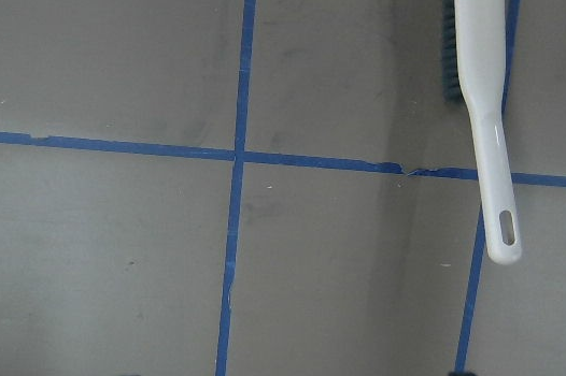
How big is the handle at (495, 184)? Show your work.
Real size ≈ 12.3 cm
Edges: (486, 112), (506, 263)
Size in pixels = sqrt((506 - 486)^2 + (263 - 112)^2) = 152 px
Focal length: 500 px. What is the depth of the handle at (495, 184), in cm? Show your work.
Depth = focal length * real size / size in pixels = 500 * 12.3 / 152 = 40.5 cm
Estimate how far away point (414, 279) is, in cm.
48.5
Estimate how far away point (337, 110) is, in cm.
45.8
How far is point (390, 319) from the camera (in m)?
0.49
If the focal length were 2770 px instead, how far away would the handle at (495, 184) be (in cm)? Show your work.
Depth = focal length * real size / size in pixels = 2770 * 12.3 / 152 = 224.2 cm
